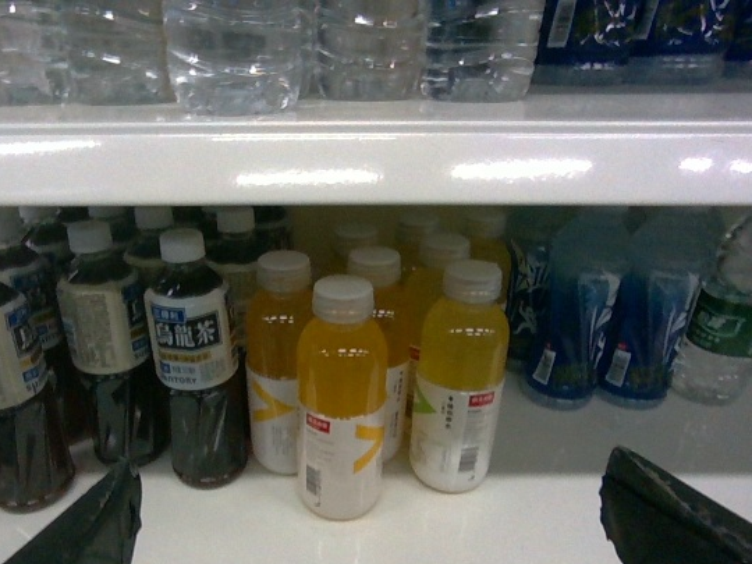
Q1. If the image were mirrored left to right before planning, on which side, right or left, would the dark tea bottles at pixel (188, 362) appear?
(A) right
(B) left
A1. A

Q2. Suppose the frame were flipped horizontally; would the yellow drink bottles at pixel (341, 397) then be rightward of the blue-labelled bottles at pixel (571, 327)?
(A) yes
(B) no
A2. A

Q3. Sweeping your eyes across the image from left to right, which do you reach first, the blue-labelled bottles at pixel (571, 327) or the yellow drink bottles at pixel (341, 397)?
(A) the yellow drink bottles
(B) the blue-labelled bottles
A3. A

